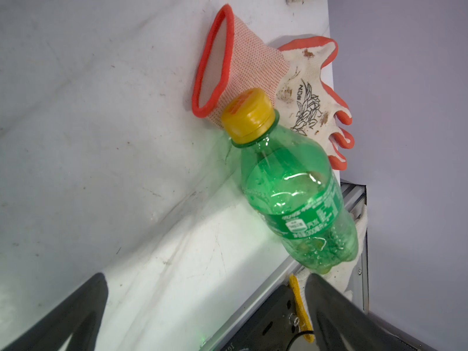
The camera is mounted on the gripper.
[request] In this image, should the gripper shift left or right to widen the gap between itself and the glove at column 306, row 88?
1) right
2) left
[reply] 2
[request] To get to the green bottle at column 297, row 197, what vertical direction in the photo does the glove at column 306, row 88 need to move in?
1) down
2) up
[reply] 1
[request] Okay, so there's the green bottle at column 297, row 197. Is the glove at column 306, row 88 farther from the camera than that, or closer?
1) closer
2) farther
[reply] 2
[request] Seen in this image, does the gripper lie left or right of the green bottle at column 297, row 197?
1) right
2) left
[reply] 2
